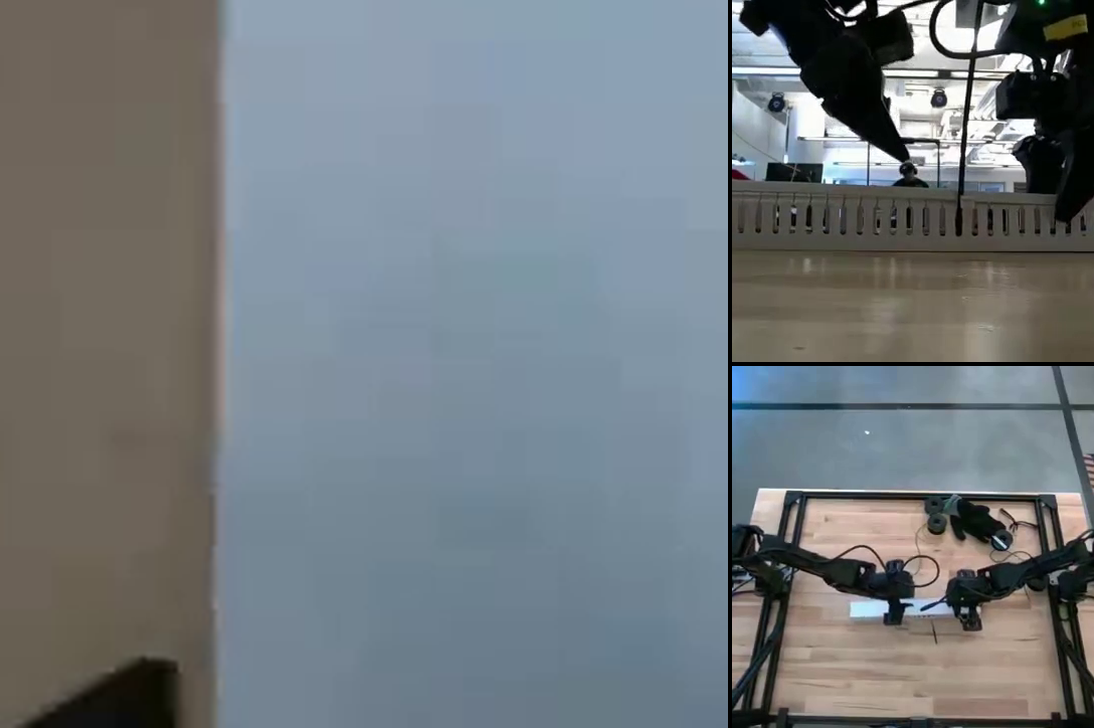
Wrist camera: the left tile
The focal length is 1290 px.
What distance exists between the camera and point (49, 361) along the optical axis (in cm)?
13.8

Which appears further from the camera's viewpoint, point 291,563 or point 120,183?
point 120,183

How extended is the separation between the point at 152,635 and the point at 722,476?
67mm

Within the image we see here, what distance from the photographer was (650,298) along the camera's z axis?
93 mm

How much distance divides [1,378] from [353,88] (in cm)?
6.1

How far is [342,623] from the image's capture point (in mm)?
91

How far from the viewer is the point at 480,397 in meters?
0.093

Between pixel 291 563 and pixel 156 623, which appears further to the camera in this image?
pixel 156 623

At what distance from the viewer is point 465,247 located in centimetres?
9.4

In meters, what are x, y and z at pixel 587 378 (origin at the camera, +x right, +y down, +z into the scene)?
(0.016, 0.001, 0.093)

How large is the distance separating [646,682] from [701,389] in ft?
0.071

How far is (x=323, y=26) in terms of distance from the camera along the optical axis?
3.76 inches

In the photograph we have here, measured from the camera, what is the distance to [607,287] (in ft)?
0.306

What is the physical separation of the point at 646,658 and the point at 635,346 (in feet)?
0.074

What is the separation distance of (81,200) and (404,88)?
2.20 inches

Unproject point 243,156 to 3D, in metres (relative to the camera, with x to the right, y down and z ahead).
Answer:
(-0.008, -0.015, 0.095)

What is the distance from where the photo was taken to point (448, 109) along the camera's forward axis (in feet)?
0.311

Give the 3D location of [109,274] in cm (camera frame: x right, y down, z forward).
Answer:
(-2.7, -0.9, 13.9)

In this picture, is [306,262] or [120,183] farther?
[120,183]

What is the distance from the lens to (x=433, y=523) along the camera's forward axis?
3.61 inches
